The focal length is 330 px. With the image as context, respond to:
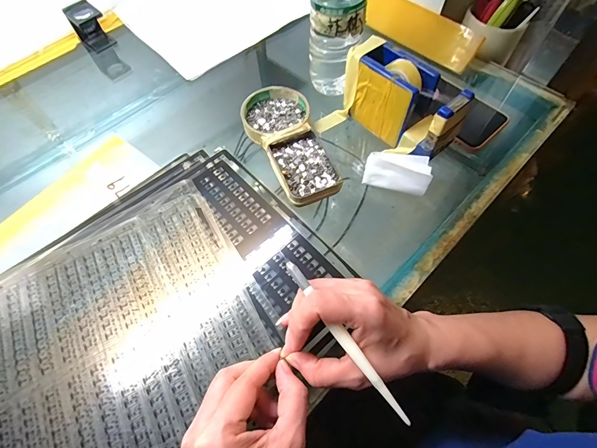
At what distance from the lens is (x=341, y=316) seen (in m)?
0.224

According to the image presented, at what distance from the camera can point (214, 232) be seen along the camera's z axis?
1.125 feet

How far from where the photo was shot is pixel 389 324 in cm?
23.2

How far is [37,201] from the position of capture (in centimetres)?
37.3

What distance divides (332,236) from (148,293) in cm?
30.3

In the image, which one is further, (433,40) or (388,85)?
(433,40)

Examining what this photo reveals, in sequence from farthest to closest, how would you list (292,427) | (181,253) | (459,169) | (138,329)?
(459,169) > (181,253) > (138,329) > (292,427)

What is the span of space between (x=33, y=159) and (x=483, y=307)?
4.245ft

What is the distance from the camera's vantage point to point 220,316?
299 millimetres

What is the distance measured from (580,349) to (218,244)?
34.5 centimetres

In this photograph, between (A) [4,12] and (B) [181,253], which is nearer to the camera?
(B) [181,253]

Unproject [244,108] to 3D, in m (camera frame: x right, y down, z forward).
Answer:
(-0.069, -0.145, 0.410)

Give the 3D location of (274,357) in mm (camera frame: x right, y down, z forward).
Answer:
(-19, 105, 253)

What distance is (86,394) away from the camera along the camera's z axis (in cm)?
27.2

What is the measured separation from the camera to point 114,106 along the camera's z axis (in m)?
0.672

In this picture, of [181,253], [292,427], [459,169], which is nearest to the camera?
[292,427]

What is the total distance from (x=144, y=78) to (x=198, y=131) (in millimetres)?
144

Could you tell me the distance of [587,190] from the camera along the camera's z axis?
1404 millimetres

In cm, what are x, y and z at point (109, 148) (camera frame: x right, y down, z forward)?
(-23.3, -9.3, 40.2)

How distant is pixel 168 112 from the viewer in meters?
0.687

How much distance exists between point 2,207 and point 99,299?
1.639ft

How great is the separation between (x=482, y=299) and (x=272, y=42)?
102.8cm

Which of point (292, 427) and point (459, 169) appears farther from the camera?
point (459, 169)
